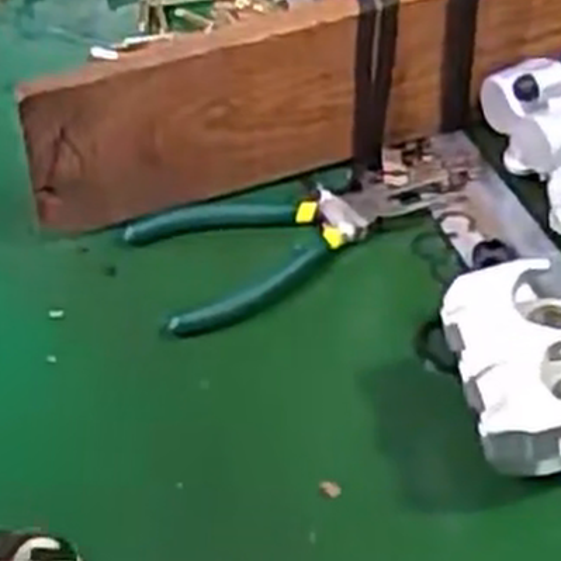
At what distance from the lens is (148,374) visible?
0.487 m

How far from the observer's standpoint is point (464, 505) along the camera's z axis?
0.452 m

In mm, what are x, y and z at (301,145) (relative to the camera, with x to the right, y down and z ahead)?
(10, -67, 550)

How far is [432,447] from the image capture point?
0.469 m

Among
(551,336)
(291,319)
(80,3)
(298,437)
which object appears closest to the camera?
(551,336)

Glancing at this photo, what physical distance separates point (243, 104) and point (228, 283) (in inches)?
3.33

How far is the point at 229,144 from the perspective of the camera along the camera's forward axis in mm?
534

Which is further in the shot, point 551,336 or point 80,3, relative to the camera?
point 80,3

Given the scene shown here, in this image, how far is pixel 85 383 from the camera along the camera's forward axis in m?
0.484

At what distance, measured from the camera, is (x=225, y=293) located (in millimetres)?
516

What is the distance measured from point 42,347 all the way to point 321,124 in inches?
6.78

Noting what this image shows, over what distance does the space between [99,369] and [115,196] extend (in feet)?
0.293

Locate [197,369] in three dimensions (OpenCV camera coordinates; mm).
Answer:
(-36, 38, 489)

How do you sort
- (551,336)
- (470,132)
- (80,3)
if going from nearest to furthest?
(551,336) → (470,132) → (80,3)

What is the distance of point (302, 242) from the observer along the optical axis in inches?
21.38

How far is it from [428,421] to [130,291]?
0.491 feet

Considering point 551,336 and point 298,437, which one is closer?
point 551,336

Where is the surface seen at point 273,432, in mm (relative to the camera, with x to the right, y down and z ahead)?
(-3, 62, 465)

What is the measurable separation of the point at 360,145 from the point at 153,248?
0.397 feet

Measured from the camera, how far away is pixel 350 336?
1.657 ft

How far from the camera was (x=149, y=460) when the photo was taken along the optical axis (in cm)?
45.8

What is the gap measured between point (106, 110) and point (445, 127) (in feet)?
0.628
